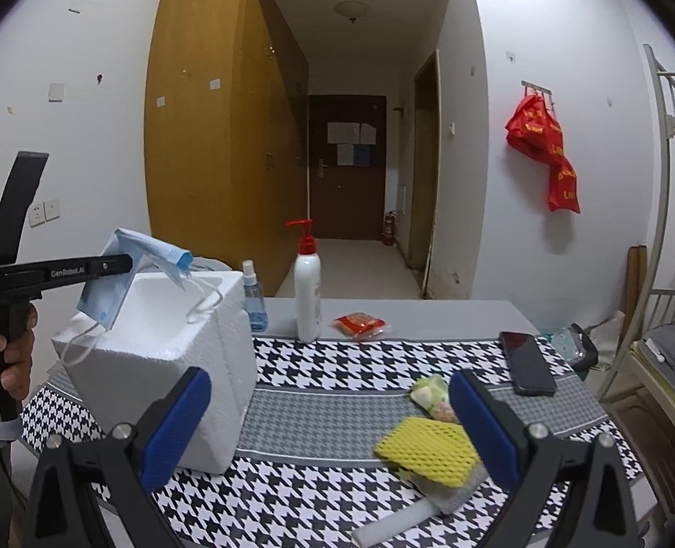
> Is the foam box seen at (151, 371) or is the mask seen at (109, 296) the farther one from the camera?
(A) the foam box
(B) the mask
(B) the mask
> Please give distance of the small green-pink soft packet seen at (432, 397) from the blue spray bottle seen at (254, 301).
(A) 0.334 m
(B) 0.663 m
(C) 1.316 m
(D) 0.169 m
(A) 0.334 m
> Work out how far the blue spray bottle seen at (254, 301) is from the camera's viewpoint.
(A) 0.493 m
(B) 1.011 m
(A) 0.493 m
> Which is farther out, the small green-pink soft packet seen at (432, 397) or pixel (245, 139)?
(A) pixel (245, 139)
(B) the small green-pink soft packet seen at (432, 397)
(A) pixel (245, 139)
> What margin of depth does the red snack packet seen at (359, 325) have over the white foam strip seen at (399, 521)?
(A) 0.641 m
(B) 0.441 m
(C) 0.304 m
(C) 0.304 m
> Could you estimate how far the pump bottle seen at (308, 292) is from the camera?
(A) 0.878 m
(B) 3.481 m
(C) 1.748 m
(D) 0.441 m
(D) 0.441 m
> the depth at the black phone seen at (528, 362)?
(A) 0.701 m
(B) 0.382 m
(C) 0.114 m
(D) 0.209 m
(B) 0.382 m
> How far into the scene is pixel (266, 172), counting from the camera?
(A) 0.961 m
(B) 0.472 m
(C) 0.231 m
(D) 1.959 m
(D) 1.959 m
